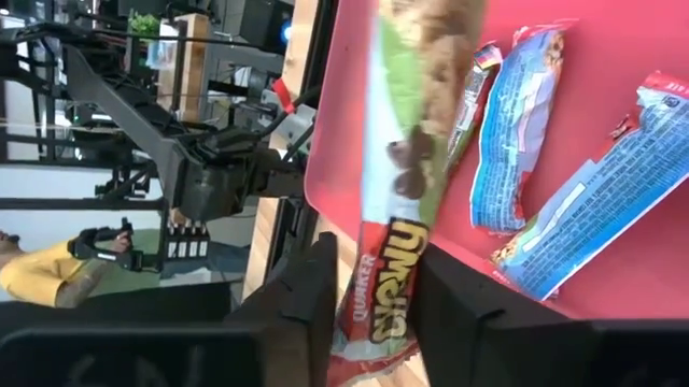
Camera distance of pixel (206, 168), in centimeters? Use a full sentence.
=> The depth of pixel (206, 168) is 32 centimeters.
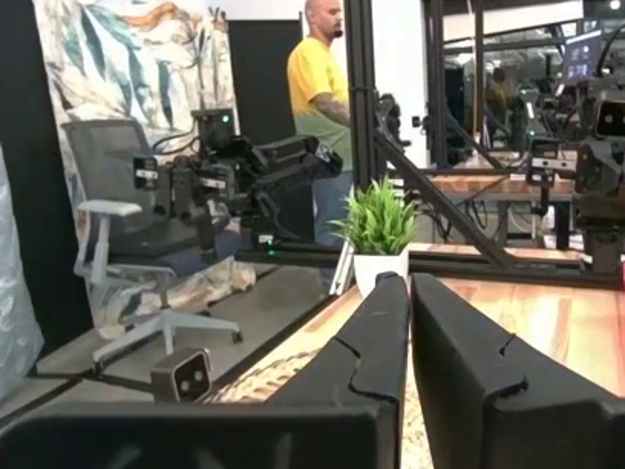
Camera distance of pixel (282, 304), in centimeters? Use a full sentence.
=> The depth of pixel (282, 304) is 297 centimeters.
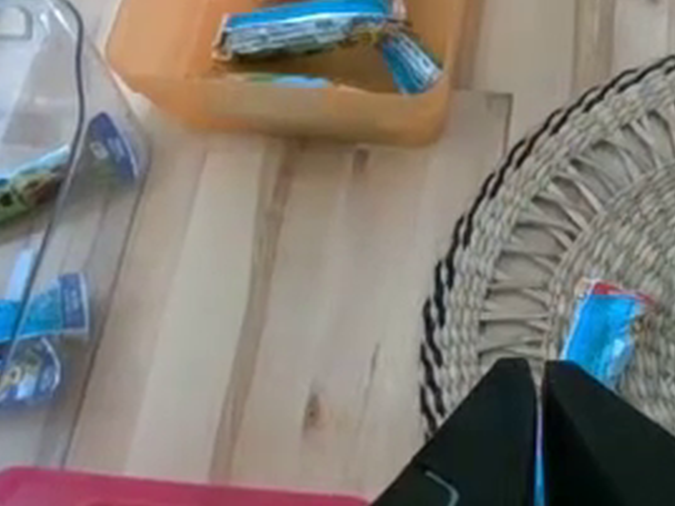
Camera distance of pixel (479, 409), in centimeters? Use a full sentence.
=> The depth of pixel (479, 409) is 9 centimeters.
